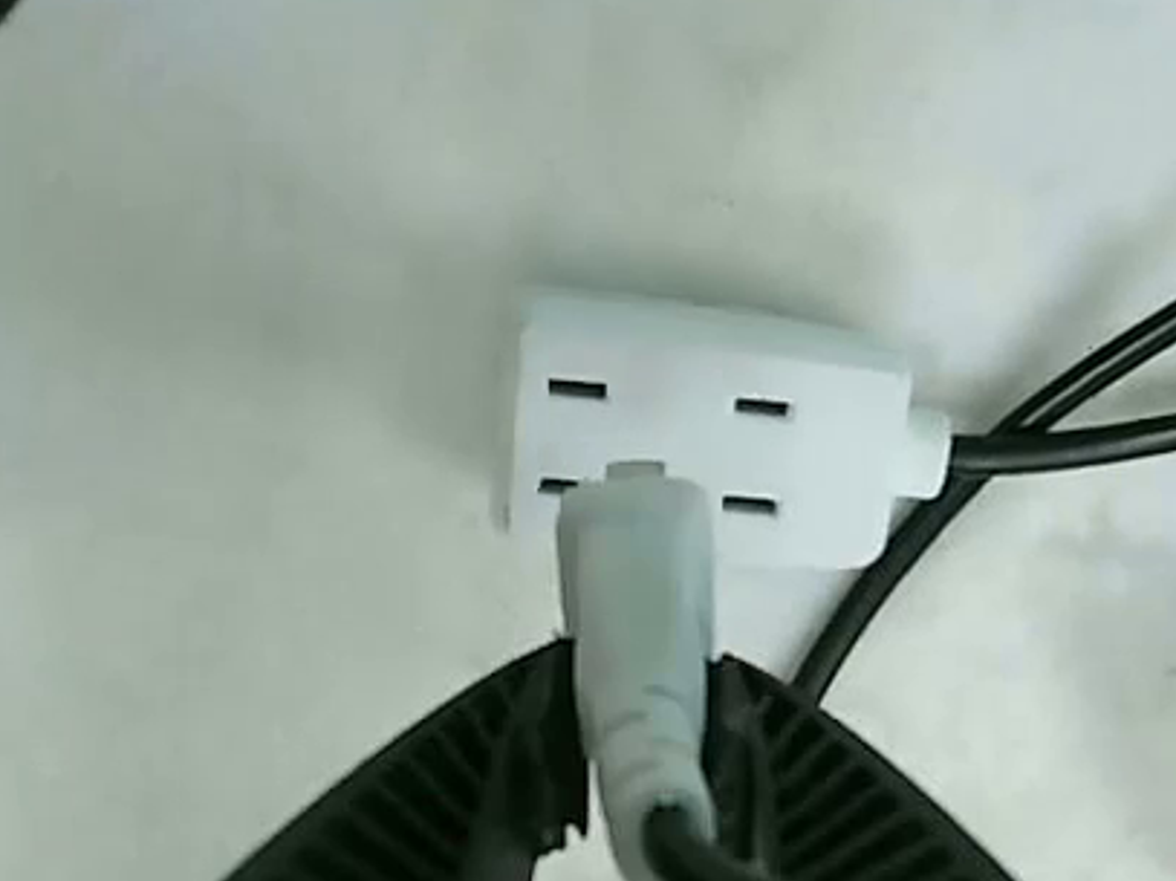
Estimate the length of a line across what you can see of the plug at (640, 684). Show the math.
Actual size ≈ 1.3 cm
Endpoints: (576, 684), (706, 684)
Apparent size = 706 - 576 = 130 px
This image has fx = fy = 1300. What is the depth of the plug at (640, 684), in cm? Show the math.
Distance = focal length × actual size / apparent size = 1300 × 1.3 / 130 = 13.0 cm
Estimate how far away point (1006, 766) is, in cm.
19.3
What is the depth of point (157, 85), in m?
0.157
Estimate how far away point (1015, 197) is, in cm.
16.6
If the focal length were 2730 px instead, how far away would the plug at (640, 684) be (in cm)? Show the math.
Distance = focal length × actual size / apparent size = 2730 × 1.3 / 130 = 27.3 cm
